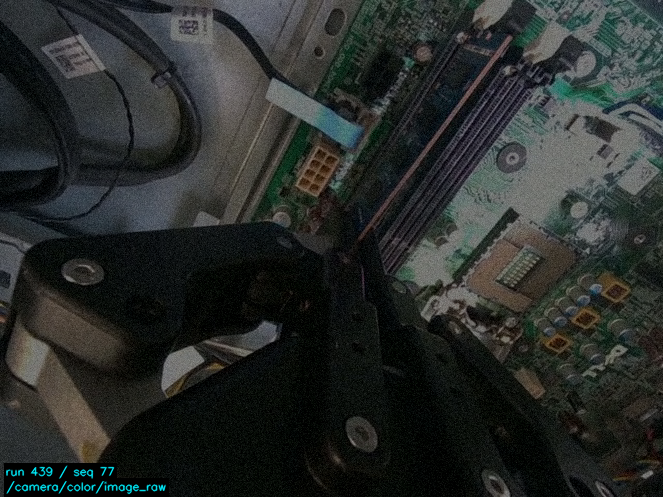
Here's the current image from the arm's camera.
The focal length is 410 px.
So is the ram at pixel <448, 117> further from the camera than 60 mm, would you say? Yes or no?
Yes.
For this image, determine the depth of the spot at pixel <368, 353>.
~82 mm.
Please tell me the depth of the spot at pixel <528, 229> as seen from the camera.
~179 mm.
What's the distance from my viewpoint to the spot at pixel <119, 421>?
~60 mm.
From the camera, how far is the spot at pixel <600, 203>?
~174 mm.
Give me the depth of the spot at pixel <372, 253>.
~139 mm.
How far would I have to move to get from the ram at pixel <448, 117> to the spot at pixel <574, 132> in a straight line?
~64 mm.
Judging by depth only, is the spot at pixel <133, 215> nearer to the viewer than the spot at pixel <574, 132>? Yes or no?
No.
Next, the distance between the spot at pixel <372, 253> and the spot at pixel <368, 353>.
~60 mm.
